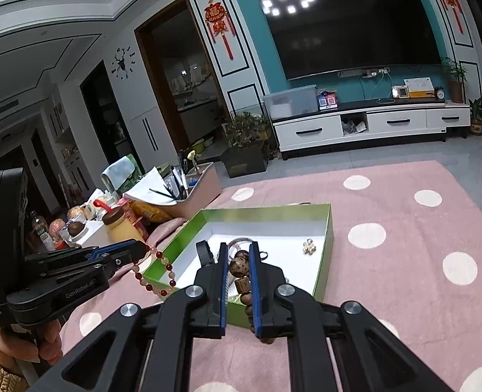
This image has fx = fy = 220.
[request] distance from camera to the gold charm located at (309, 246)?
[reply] about 35 centimetres
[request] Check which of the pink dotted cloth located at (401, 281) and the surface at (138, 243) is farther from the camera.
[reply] the pink dotted cloth located at (401, 281)
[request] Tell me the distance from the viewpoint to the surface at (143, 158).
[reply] about 311 centimetres
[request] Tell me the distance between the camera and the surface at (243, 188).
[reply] about 68 centimetres
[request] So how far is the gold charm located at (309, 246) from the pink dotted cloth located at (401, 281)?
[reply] about 17 centimetres
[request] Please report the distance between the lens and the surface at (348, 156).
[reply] about 168 centimetres
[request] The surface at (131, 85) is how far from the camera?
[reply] about 247 centimetres
